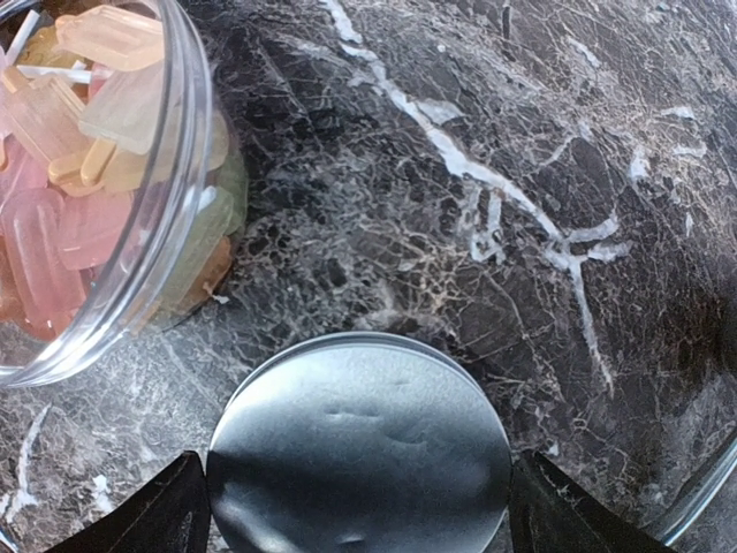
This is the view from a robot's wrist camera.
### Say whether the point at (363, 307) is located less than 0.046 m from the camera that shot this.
no

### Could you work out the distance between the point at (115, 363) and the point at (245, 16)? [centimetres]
~12.1 cm

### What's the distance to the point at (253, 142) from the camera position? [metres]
~0.108 m

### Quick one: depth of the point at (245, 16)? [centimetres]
~11.1 cm

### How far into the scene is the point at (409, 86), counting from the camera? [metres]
~0.110 m

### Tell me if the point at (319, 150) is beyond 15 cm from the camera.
no

